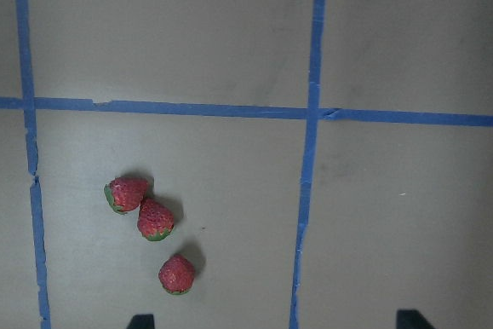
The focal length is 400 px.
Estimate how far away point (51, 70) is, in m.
0.333
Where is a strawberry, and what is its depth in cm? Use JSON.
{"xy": [176, 274], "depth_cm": 34.8}
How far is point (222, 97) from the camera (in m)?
0.342
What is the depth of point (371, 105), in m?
0.346
